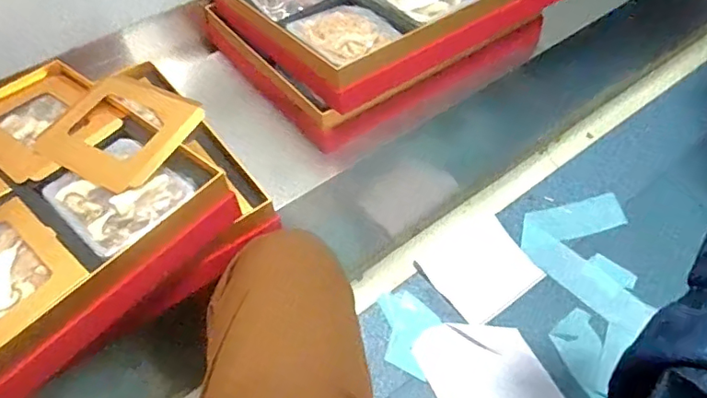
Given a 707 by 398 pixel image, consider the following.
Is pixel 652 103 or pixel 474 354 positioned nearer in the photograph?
pixel 474 354

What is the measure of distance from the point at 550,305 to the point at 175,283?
0.74 metres

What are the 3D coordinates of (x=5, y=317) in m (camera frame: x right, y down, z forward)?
(-0.337, 0.114, 0.521)

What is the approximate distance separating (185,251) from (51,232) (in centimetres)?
14.7

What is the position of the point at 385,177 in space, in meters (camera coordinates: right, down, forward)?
(0.057, -0.040, 0.976)

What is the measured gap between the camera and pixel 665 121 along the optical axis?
52.91 inches

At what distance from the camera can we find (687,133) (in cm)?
131.9

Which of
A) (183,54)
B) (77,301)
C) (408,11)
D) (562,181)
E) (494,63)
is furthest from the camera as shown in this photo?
(562,181)

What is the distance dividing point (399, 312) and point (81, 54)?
764mm

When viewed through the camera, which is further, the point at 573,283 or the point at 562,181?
the point at 562,181

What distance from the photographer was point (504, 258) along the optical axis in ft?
3.68

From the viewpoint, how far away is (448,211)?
3.783ft

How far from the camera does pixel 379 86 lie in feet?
2.58

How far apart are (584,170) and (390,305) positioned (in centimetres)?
57.4

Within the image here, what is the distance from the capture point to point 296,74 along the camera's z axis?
828 millimetres

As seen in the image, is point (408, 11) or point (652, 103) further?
point (652, 103)

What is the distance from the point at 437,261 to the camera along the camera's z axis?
112.6 centimetres

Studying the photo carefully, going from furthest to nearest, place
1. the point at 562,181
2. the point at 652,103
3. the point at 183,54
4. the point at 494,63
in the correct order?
1. the point at 652,103
2. the point at 562,181
3. the point at 183,54
4. the point at 494,63

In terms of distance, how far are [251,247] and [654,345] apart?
1.475 feet

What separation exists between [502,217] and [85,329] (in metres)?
0.88

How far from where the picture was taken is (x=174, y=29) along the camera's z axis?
1008mm

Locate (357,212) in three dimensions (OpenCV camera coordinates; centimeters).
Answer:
(0.7, 2.3, 98.2)

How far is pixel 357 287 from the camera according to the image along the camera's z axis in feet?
3.66
